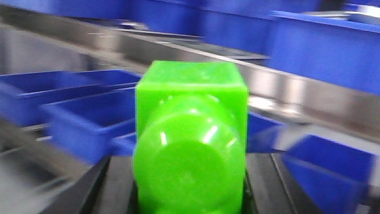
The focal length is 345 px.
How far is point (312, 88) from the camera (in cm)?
86.0
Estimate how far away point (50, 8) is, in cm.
117.7
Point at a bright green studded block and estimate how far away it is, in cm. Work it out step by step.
Location: (191, 130)
Opposite edges: (133, 161), (245, 165)
Size in the image = √((245 - 133)² + (165 - 161)²) = 112 px
Actual size ≈ 3.1 cm
Depth = focal length × actual size / size in the image = 345 × 3.1 / 112 = 9.5 cm
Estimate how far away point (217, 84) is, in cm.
10.2
